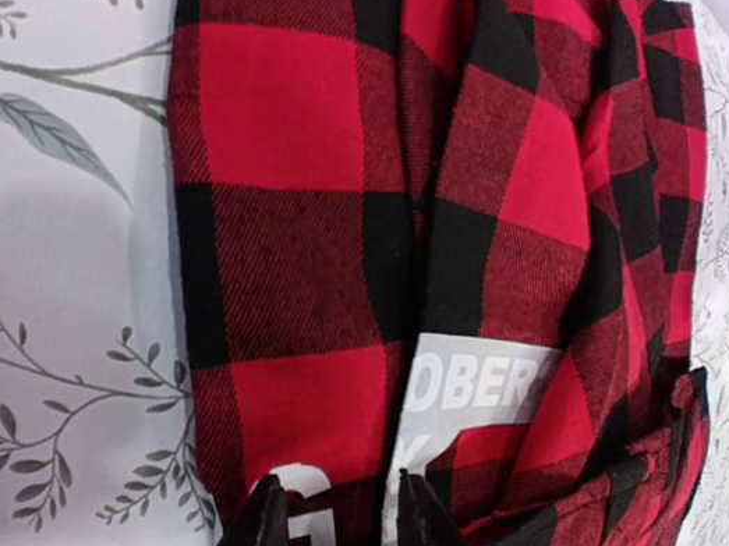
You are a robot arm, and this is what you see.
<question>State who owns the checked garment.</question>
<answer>The photo can't show who owns it, so I can't tell.</answer>
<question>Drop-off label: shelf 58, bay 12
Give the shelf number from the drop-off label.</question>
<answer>Shelf 58</answer>
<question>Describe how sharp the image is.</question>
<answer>The image is somewhat soft and slightly blurry, though the main patterns are still clear.</answer>
<question>Compute the depth of the lettering at pixel <322, 536> in camera coordinates. Give it in meters. Just the number.</question>
<answer>0.111</answer>
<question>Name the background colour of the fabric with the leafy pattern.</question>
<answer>It is white, or a very pale grey.</answer>
